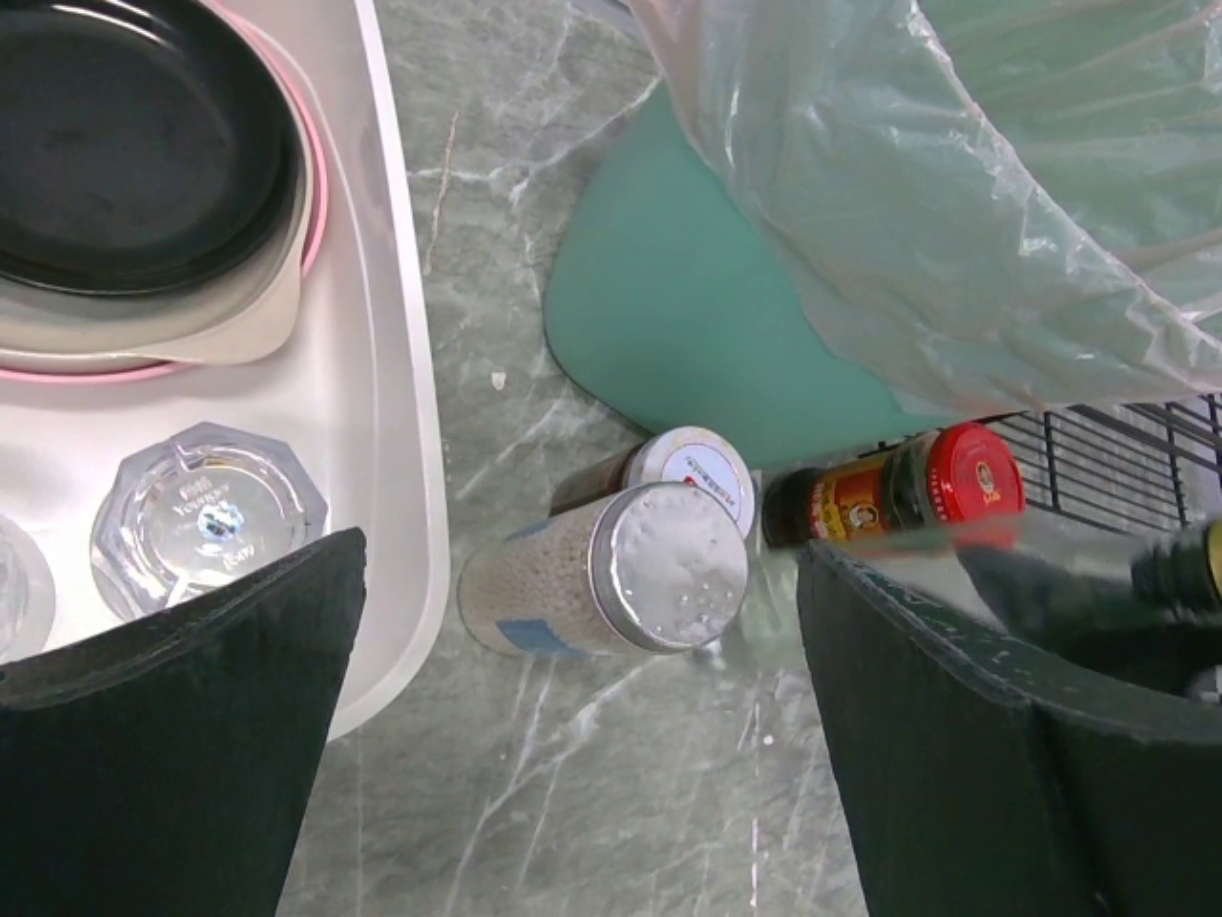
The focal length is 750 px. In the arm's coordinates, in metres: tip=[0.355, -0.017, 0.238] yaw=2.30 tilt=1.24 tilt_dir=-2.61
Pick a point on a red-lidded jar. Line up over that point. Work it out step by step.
Red-lidded jar: pixel (957, 476)
Spot straight below the gripper: (380, 621)
Offset right in the image ≈ 0.245 m
Offset up in the image ≈ 0.076 m
Image right, in the arm's axes = (cos(yaw), sin(yaw)) = (cos(2.30), sin(2.30)) = (-0.666, 0.746)
Image up, in the arm's axes = (-sin(yaw), cos(yaw)) = (-0.746, -0.666)
Move = offset right · image right + offset up · image up = 0.245 · (-0.666, 0.746) + 0.076 · (-0.746, -0.666) = (-0.220, 0.132) m
Goal = tip + move = (0.355, -0.017) + (-0.220, 0.132) = (0.135, 0.115) m
Distance to move = √((-0.220)² + 0.132²) = 0.257 m
Already lined up (within 0.02 m)? 0.257 ≥ 0.02, so no
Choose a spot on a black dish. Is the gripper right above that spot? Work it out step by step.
Black dish: pixel (149, 161)
Spot straight below the gripper: (380, 621)
Offset right in the image ≈ -0.111 m
Offset up in the image ≈ 0.181 m
Image right, in the arm's axes = (cos(yaw), sin(yaw)) = (cos(2.30), sin(2.30)) = (-0.666, 0.746)
Image up, in the arm's axes = (-sin(yaw), cos(yaw)) = (-0.746, -0.666)
Move = offset right · image right + offset up · image up = -0.111 · (-0.666, 0.746) + 0.181 · (-0.746, -0.666) = (-0.061, -0.203) m
Goal = tip + move = (0.355, -0.017) + (-0.061, -0.203) = (0.294, -0.220) m
Distance to move = √((-0.061)² + (-0.203)²) = 0.212 m
Lined up (within 0.02 m)? 0.212 ≥ 0.02, so no
